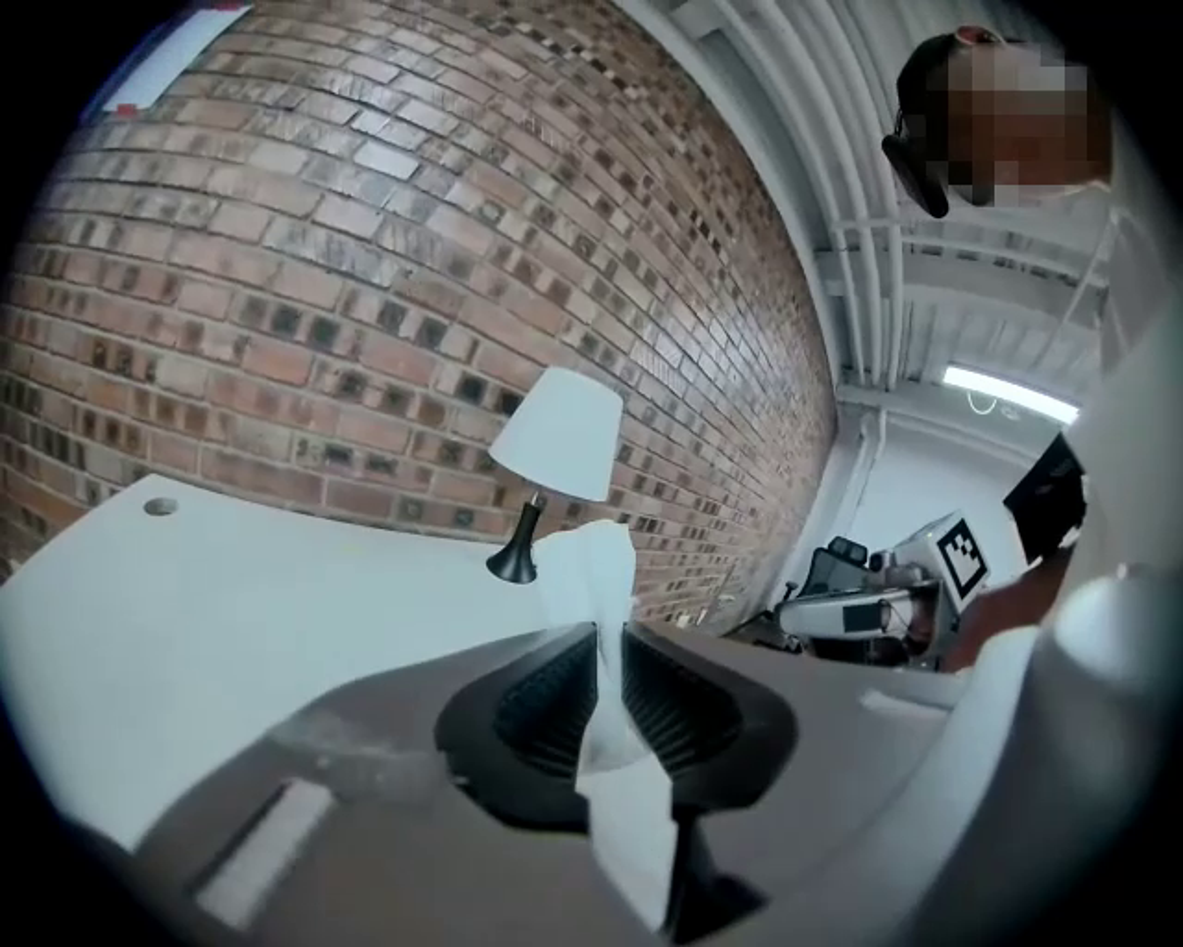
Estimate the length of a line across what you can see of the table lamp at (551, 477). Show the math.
True size ≈ 15.1 cm
Edges: (511, 470), (607, 488)
Size in the image = √((607 - 511)² + (488 - 470)²) = 98 px
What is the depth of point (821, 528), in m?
2.432
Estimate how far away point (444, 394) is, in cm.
43.6
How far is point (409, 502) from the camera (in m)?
0.453
